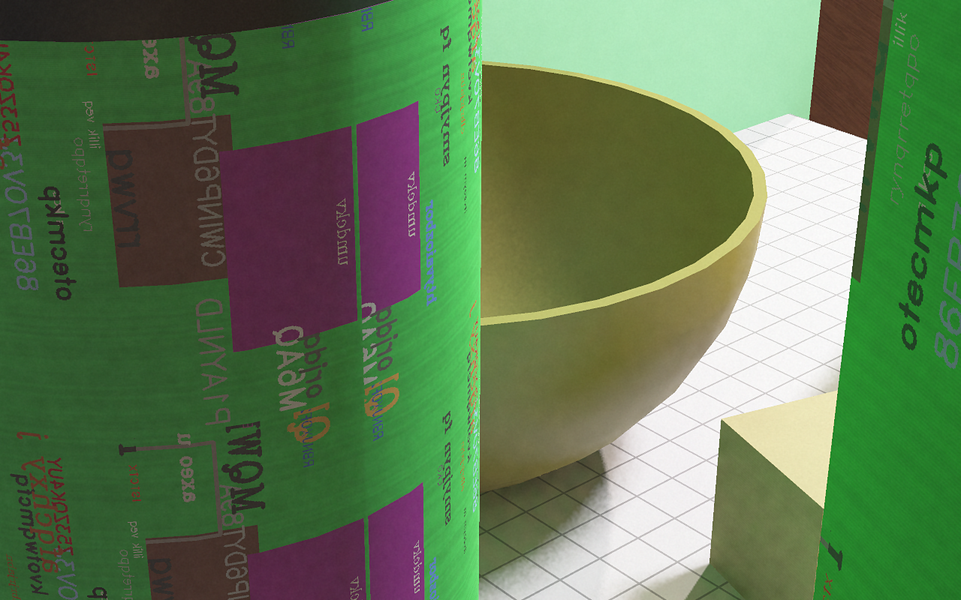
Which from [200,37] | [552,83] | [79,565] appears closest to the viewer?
[200,37]

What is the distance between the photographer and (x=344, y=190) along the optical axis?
19.2 cm

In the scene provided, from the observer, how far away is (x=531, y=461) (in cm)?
34.4

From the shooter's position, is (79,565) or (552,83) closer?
(79,565)

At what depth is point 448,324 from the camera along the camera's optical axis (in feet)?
0.712

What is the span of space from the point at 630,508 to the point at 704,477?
2.2 cm

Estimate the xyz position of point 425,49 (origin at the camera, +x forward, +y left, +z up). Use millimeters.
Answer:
(195, 7, 30)

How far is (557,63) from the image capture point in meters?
0.513

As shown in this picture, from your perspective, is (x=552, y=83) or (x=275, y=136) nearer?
(x=275, y=136)

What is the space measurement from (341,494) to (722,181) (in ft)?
0.692

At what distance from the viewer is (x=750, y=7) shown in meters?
0.566

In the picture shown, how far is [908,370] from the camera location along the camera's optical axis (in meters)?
0.187

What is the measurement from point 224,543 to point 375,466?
0.021 m

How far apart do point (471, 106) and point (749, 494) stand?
14.7 cm

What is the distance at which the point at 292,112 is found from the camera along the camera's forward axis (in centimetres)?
18.4

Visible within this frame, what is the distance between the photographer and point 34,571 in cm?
20.6

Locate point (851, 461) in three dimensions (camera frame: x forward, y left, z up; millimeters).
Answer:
(203, -45, -20)

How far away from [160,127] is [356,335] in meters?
0.038

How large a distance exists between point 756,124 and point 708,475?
236 millimetres

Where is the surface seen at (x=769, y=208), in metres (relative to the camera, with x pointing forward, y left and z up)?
(0.525, -0.091, 0.029)

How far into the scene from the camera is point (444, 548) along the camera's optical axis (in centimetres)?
23.1

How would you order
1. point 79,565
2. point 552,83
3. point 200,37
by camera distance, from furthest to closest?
point 552,83, point 79,565, point 200,37
